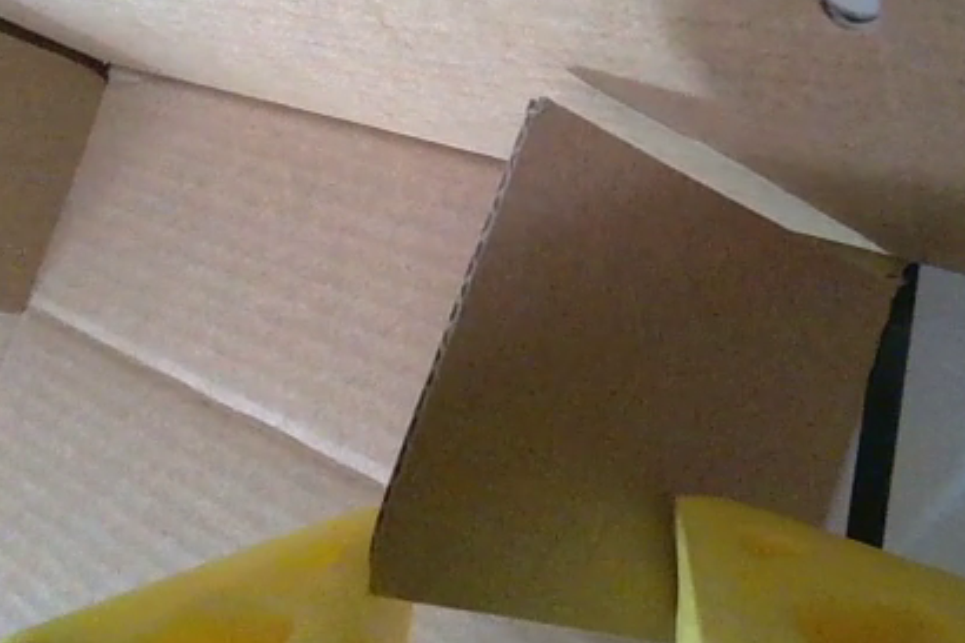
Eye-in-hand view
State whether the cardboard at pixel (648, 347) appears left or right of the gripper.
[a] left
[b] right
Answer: b
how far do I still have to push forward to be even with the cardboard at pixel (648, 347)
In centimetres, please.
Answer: 0.5 centimetres
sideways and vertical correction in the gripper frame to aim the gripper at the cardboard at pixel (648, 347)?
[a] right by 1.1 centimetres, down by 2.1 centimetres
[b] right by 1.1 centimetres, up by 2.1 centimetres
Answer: b
